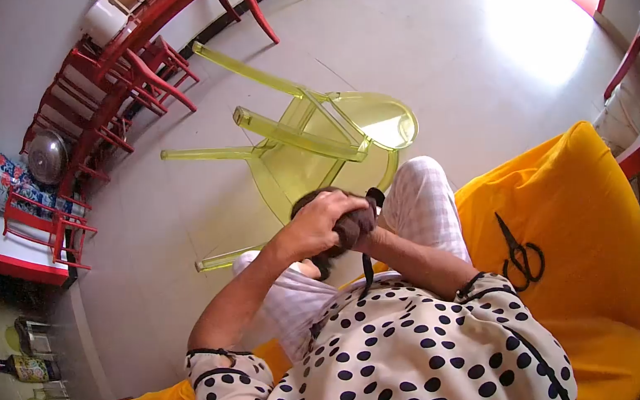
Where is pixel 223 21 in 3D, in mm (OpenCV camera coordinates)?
(-905, -1707, 1876)

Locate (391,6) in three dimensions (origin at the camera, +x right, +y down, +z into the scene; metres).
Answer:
(0.511, -1.312, 1.324)

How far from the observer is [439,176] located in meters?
0.499

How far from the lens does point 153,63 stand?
1.465m

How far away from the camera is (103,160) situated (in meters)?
1.697

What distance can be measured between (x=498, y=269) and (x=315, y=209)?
0.424m

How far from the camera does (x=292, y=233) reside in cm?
33.6

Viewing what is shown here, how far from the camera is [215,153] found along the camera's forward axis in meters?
1.079

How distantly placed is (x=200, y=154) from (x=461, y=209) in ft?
3.450

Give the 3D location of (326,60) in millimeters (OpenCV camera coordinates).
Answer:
(48, -851, 1394)

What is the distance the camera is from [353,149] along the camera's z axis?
2.547 feet

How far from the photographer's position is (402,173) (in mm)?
535

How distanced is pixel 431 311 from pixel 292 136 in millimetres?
466

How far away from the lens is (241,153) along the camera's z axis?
3.603ft

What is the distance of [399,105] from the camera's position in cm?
109.6

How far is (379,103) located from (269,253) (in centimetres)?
97.5
